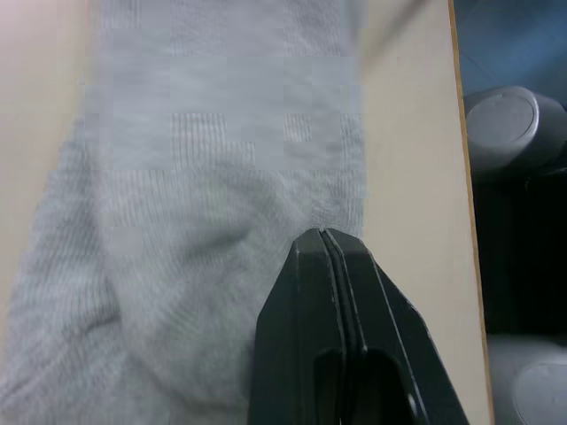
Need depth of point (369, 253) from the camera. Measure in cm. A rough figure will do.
8 cm
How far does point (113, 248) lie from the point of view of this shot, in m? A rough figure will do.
0.07 m
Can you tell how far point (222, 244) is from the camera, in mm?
82 mm
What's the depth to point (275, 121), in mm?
100 mm
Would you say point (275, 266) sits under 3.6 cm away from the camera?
no
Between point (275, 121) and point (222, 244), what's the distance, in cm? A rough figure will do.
4 cm
